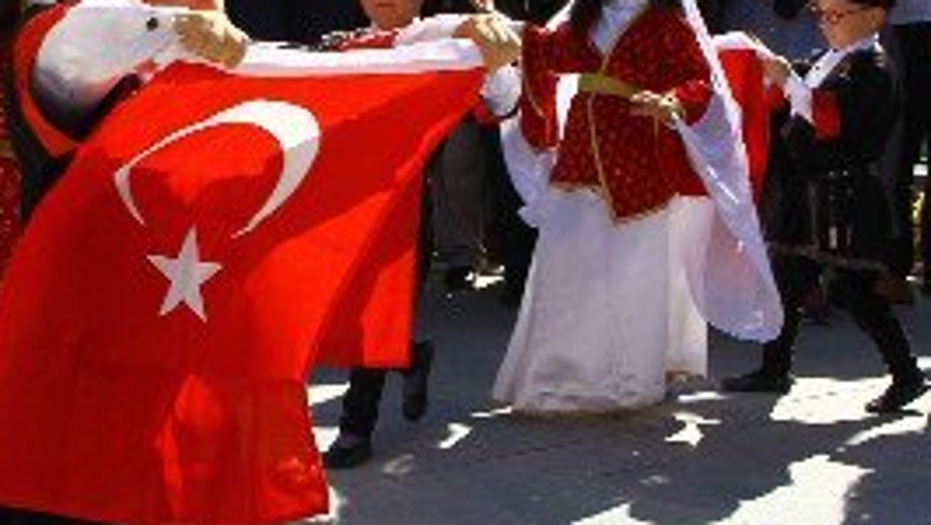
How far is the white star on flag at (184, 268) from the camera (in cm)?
319.9
